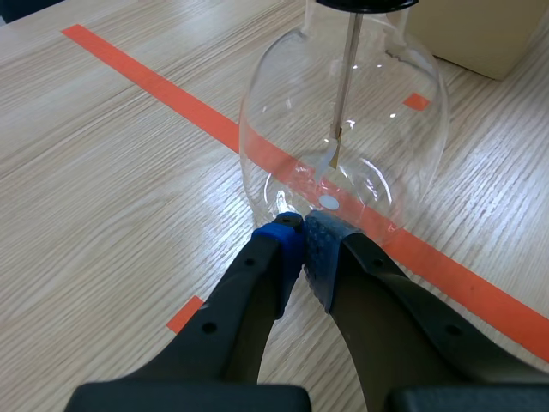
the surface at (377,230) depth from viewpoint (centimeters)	18.3
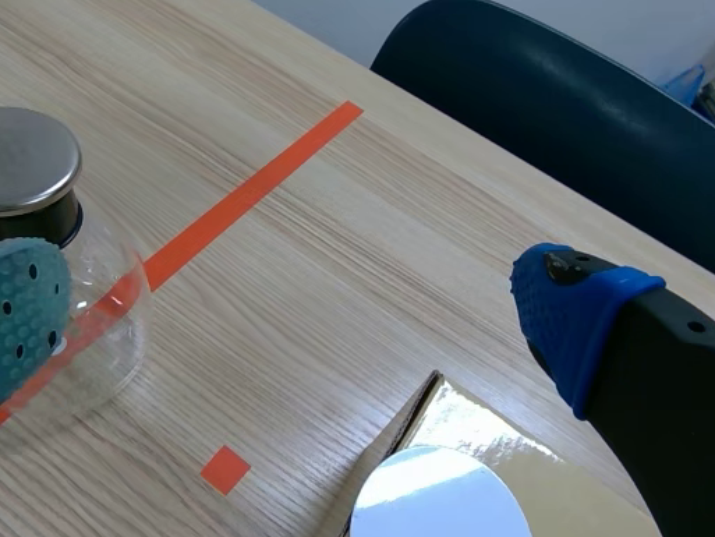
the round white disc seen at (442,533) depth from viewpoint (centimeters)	20.6
